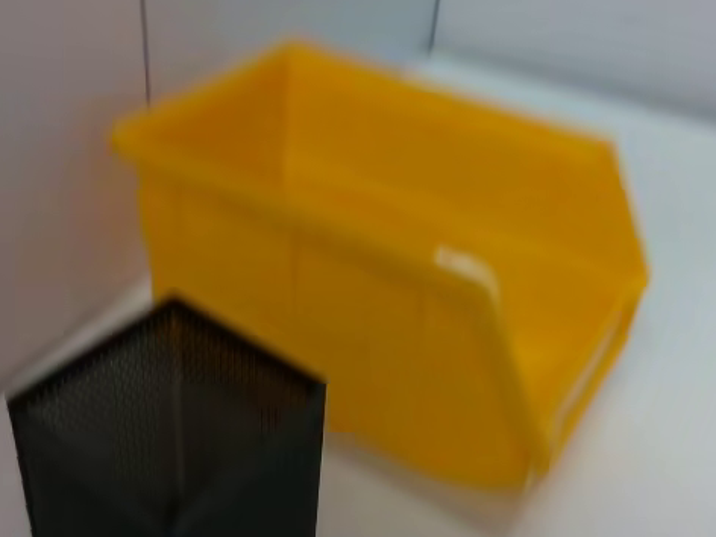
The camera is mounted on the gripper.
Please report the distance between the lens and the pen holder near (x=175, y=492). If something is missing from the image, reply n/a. About 26.2 centimetres
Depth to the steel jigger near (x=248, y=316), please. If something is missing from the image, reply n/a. n/a
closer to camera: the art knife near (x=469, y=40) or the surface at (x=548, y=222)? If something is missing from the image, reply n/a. n/a
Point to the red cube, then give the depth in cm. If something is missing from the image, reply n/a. n/a
